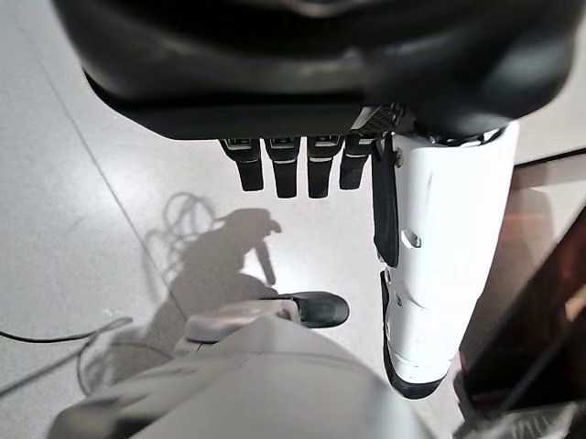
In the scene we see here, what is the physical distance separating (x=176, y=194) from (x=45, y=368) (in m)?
0.347

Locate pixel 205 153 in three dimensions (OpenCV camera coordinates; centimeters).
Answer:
(-19.3, -12.1, 59.6)

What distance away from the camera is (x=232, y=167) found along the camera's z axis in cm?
59.5

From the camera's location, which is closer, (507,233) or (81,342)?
(81,342)

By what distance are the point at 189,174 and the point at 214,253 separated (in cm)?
16.5

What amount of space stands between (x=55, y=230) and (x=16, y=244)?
6.3 centimetres

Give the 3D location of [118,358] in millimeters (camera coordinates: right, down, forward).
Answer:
(-304, 241, 492)

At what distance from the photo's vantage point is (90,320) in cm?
49.4

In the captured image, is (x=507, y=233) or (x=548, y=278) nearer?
(x=548, y=278)

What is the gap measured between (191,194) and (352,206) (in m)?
0.324

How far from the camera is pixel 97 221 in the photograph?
0.532 m

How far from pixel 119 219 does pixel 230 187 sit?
8.10 inches

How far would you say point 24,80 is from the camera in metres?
0.555

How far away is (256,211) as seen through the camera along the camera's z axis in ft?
1.937

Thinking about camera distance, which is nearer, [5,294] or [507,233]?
[5,294]

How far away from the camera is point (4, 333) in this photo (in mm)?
471

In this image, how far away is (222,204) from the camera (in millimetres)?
582

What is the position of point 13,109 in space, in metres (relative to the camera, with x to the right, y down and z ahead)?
(-0.530, -0.191, 0.541)

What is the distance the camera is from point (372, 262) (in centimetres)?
60.5

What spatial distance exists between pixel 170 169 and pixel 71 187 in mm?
170

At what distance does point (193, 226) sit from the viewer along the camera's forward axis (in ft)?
1.848
